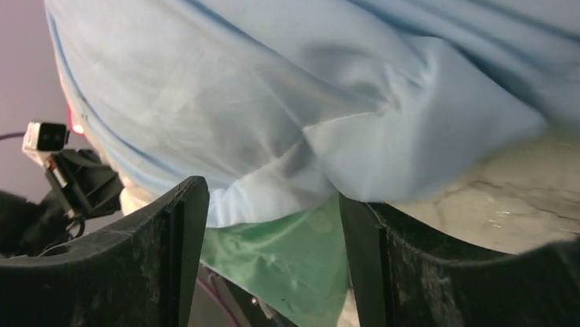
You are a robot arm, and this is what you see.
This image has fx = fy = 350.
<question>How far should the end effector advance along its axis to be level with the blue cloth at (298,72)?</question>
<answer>1.5 centimetres</answer>
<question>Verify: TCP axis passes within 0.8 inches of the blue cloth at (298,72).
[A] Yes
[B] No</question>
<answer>B</answer>
